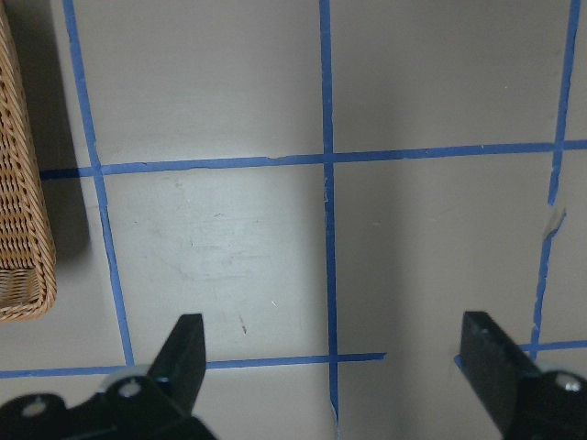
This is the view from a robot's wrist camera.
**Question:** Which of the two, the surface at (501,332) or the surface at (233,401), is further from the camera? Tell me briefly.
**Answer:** Looks like the surface at (233,401).

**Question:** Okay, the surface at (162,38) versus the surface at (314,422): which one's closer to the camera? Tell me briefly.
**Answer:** The surface at (162,38) is closer.

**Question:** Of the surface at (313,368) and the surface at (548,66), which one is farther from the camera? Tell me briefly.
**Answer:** The surface at (313,368) lies farther out.

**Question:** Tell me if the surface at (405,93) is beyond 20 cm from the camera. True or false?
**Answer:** True.

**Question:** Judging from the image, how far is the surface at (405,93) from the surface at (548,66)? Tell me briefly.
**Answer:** About 14.1 cm, straight-line.

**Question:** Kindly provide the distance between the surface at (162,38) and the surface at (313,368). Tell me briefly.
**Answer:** Roughly 38.3 cm in a straight line.

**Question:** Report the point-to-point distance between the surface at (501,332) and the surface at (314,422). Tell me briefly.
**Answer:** Approximately 44.9 cm.

